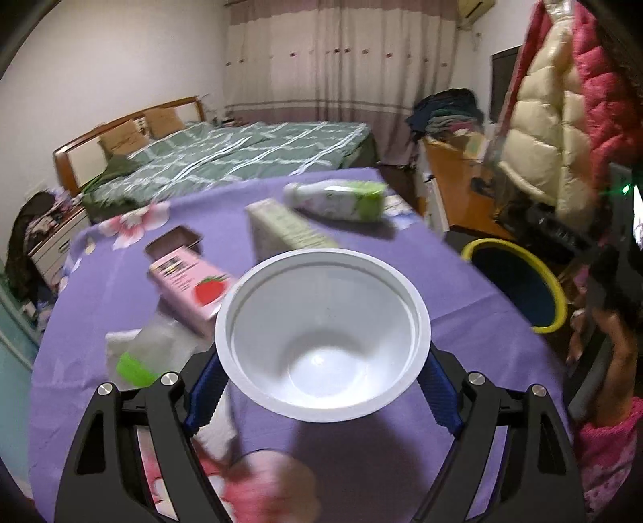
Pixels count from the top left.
**Question:** Determine whether the white-and-green bottle @ (x=338, y=199) or the pink strawberry milk carton @ (x=189, y=282) is closer to the camera.
**Answer:** the pink strawberry milk carton

**Question:** From the camera's point of view, is the green carton @ (x=285, y=229) more than 10 centimeters away?
**Answer:** yep

**Question:** Depth to pixel (x=241, y=451), please. In cm, please.
**Answer:** about 13.1 centimeters

**Question:** Looking at this photo, what's the depth of the bin @ (x=502, y=242)? In cm, please.
**Answer:** about 39.8 centimeters

**Question:** Please determine whether the purple tablecloth @ (x=462, y=306) is closer to the camera than the green cap @ (x=136, y=371).
**Answer:** nope

**Question:** Which is further into the scene, the white plastic bowl @ (x=322, y=334) or the brown tray @ (x=173, y=241)?
**Answer:** the brown tray

**Question:** I need to know: is pixel (x=355, y=260) over 20 centimeters from the camera?
**Answer:** nope

